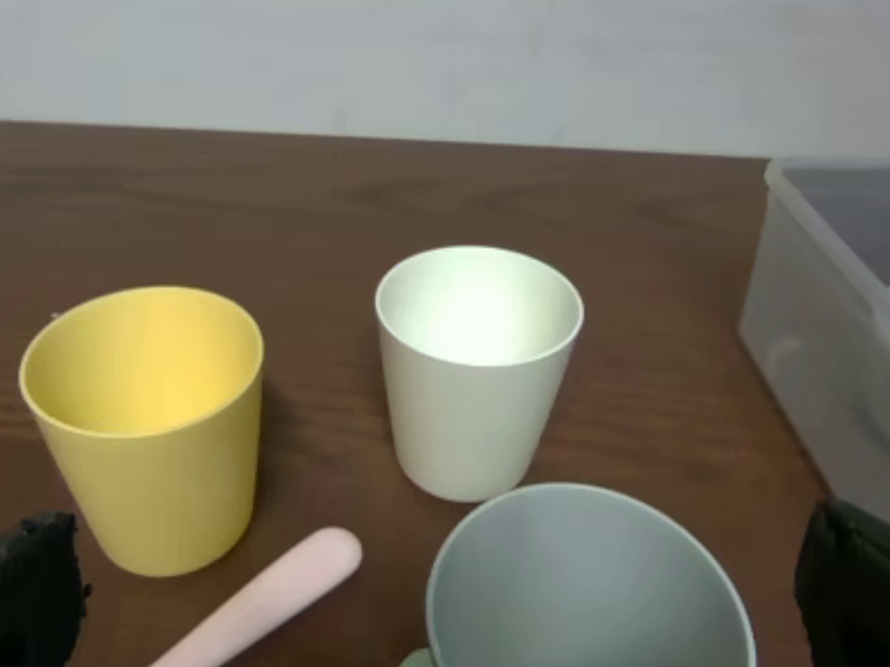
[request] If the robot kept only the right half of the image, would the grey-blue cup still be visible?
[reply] yes
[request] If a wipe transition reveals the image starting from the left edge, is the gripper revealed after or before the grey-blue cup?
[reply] before
